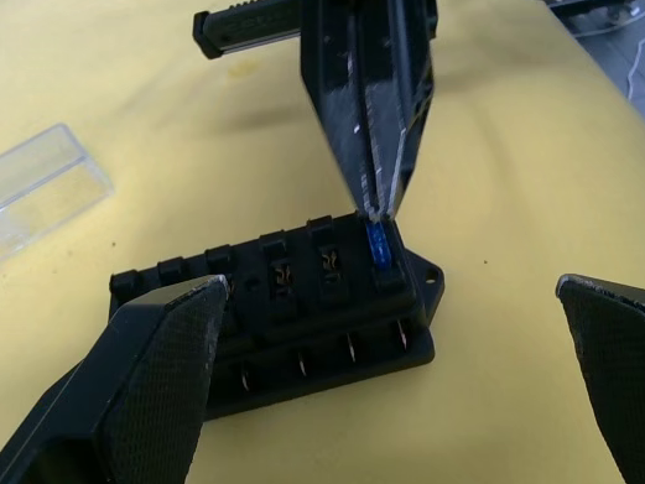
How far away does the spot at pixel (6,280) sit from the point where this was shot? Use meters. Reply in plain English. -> I'd estimate 0.198 m.
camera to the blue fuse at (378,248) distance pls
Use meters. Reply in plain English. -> The depth is 0.130 m.
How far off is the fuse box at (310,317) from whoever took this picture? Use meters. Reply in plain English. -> 0.131 m or so.
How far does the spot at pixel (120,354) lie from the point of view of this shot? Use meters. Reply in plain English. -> 0.067 m or so.
